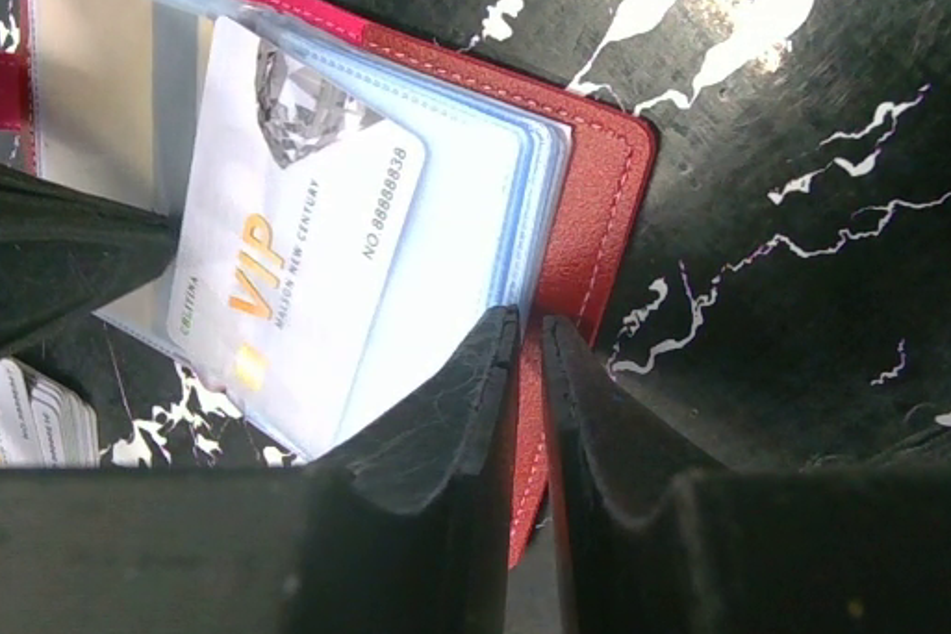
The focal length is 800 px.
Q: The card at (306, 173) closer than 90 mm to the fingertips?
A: Yes
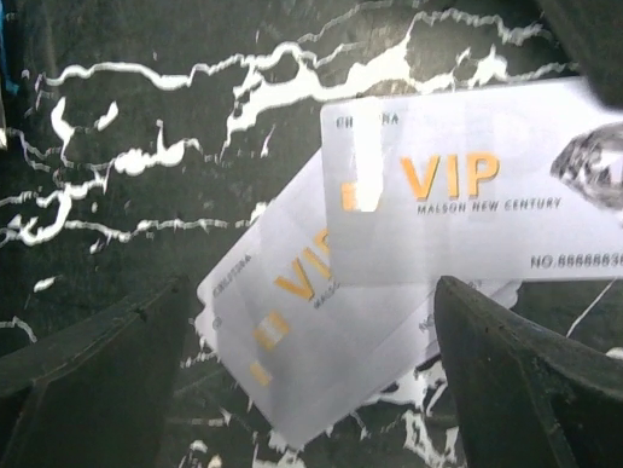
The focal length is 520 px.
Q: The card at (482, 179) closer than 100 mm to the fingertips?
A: Yes
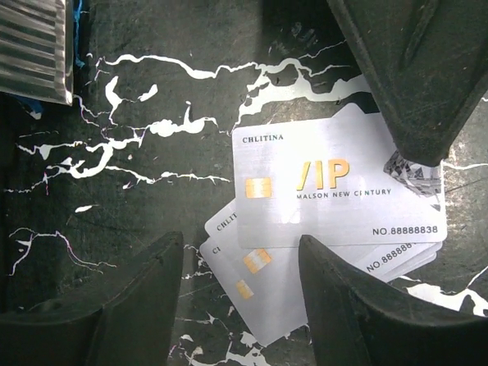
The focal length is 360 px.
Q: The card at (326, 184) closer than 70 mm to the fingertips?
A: Yes
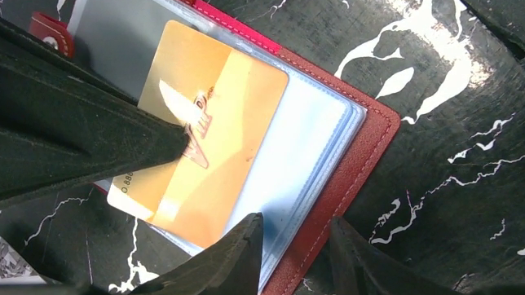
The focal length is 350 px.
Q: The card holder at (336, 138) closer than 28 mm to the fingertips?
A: No
